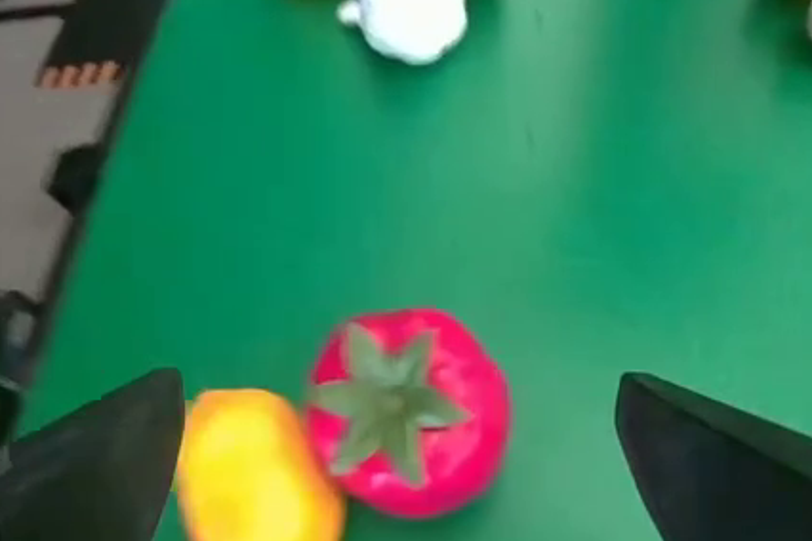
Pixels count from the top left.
### To land on the orange lemon, should the red fruit @ x=406, y=412 move up or down on screen?
Down

### When the orange lemon is moved to the red fruit @ x=406, y=412, does it go right or left in the photo?
Right

